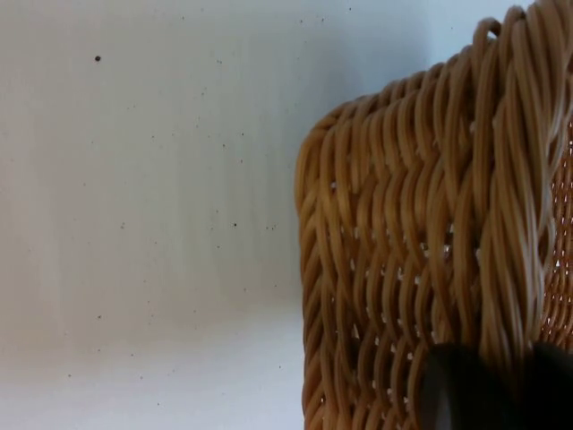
[request] What distance is the spot at pixel [464, 80] from the camera at?
[reply] Approximately 12.5 centimetres
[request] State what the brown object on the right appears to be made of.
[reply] Woven wicker or rattan
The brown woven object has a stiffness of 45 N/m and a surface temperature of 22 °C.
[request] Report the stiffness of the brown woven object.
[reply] 45 N/m
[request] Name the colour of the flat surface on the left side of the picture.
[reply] White or light grey
[request] Report the depth value at the woven wall @ [403, 252].
[reply] Approximately 14.0 centimetres
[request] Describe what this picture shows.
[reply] A close-up view of a brown woven wicker object, likely a basket, on a pale surface scattered with small dark specks, with dark blurry shapes at the bottom edge.
